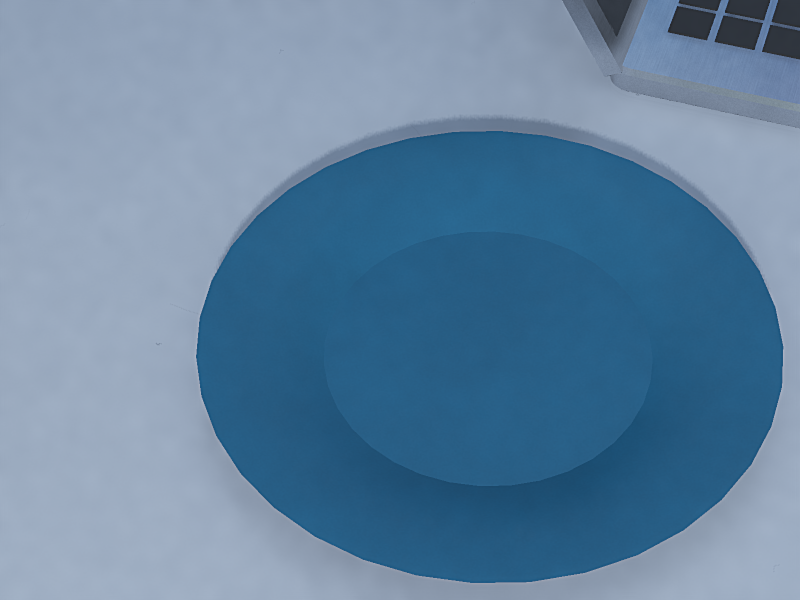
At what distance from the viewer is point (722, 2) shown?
69.6 cm

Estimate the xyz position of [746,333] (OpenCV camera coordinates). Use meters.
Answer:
(0.117, 0.011, 0.580)

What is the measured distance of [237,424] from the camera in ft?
1.83

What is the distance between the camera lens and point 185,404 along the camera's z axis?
58.1 cm

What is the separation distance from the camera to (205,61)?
69.6 cm

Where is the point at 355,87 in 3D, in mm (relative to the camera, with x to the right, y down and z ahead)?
(-18, -85, 684)

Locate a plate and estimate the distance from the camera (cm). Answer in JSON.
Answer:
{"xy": [489, 357], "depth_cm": 58.7}

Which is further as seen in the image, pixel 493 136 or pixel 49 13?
pixel 49 13

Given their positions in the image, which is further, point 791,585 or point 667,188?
point 667,188

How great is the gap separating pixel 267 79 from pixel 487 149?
0.340 feet

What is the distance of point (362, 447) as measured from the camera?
561 mm

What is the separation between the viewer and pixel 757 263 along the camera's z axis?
618 mm

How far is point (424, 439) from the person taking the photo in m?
0.56

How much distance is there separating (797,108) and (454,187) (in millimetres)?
138

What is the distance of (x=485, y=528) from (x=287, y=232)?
0.14 meters

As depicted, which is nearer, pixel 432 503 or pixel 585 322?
pixel 432 503

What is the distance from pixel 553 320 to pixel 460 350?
0.116 ft

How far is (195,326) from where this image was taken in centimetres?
60.4
